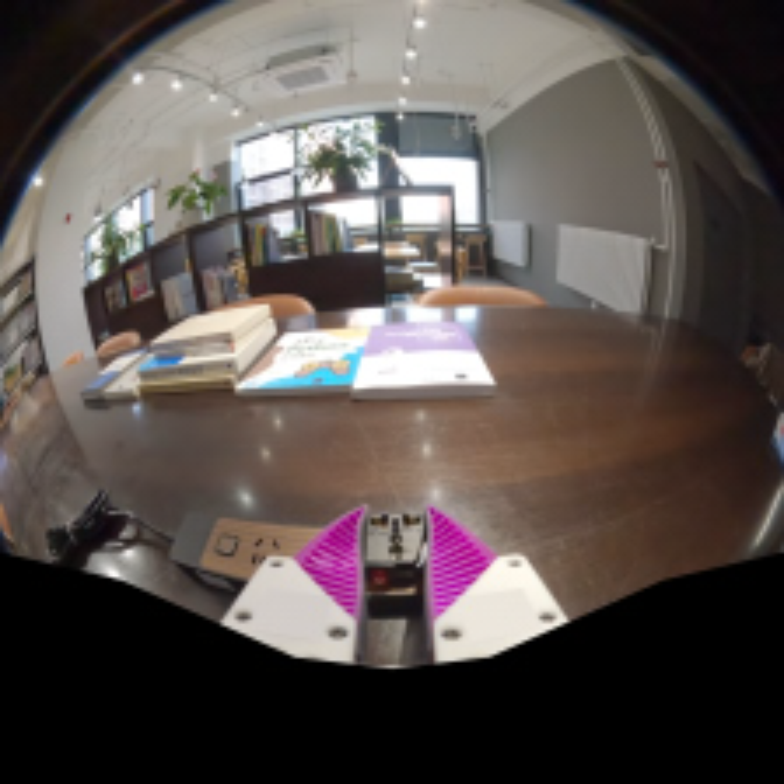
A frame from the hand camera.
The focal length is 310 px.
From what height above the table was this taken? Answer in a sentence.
The camera is at 218 mm.
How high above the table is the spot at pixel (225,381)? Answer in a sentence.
Its height is 15 mm.
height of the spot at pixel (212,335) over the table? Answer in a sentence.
Its height is 83 mm.
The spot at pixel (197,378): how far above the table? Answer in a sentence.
It's 21 mm up.
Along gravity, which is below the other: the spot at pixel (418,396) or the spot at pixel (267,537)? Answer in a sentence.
It's the spot at pixel (418,396).
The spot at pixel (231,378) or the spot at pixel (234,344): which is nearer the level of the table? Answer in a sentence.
It's the spot at pixel (231,378).
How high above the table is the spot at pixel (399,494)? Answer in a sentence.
It's 0 mm up.
